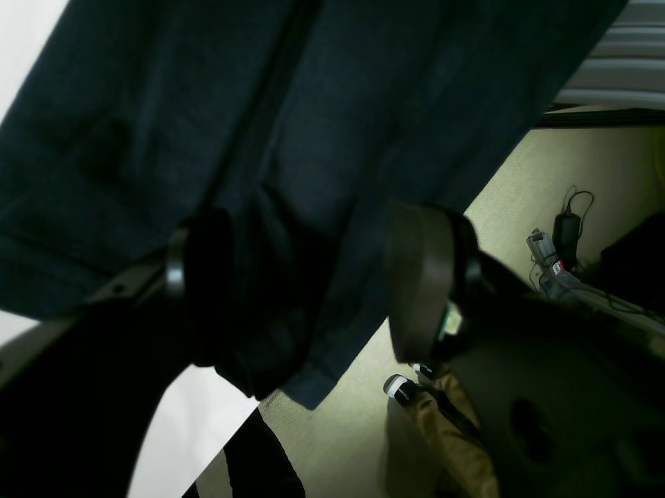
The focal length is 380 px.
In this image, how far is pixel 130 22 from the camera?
0.138 meters

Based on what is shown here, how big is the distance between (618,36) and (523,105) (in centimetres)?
9.8

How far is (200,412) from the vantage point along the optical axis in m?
0.207

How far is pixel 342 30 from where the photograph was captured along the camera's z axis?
0.548 feet

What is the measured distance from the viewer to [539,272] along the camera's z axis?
5.785 ft

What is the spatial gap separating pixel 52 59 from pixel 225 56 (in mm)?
62

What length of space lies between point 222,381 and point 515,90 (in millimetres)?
230

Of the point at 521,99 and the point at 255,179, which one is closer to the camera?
the point at 255,179

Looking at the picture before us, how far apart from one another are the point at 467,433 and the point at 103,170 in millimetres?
1473

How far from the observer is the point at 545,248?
1673mm

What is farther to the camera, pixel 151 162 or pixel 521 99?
pixel 521 99

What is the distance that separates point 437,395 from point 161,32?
1.537 metres

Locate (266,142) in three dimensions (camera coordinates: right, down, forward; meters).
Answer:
(-0.028, -0.044, 0.156)

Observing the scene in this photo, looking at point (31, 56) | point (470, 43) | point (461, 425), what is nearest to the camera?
point (31, 56)

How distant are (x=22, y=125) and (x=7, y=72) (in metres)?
0.018

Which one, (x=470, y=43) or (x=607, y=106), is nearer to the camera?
(x=470, y=43)

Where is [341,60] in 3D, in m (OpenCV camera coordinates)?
(0.004, -0.081, 0.163)

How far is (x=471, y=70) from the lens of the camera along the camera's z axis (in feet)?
0.668

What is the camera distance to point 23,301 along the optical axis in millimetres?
140

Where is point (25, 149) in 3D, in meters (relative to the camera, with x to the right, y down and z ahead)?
(-0.116, -0.038, 0.137)

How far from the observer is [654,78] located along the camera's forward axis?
0.246m

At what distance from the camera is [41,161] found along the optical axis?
132mm

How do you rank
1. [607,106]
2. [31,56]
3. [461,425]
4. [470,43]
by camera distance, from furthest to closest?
[461,425] > [607,106] > [470,43] > [31,56]
